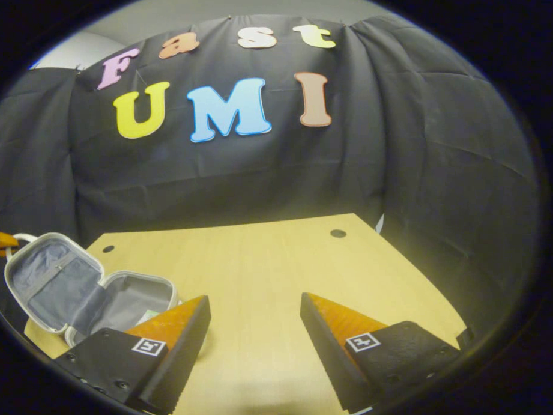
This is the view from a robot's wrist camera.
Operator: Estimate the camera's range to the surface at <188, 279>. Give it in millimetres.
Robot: Approximately 433 mm
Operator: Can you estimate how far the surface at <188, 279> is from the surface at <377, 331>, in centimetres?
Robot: Approximately 48.1 cm
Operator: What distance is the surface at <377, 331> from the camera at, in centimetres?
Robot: Approximately 7.2 cm
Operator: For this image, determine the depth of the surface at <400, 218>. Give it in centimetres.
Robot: Approximately 77.7 cm
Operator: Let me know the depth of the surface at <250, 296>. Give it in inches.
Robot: Approximately 15.1 in
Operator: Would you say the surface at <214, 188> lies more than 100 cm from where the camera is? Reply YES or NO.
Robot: NO
